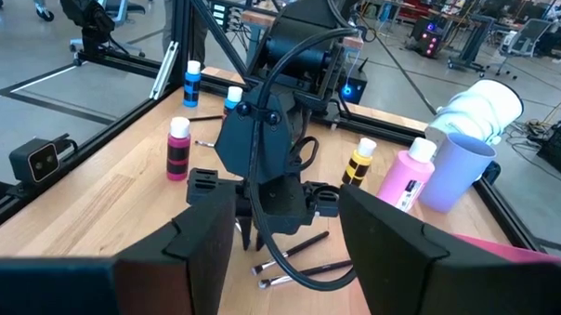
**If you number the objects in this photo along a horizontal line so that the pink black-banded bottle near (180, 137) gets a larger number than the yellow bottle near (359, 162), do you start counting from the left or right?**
right

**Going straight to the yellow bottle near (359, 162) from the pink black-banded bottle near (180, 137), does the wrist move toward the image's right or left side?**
right

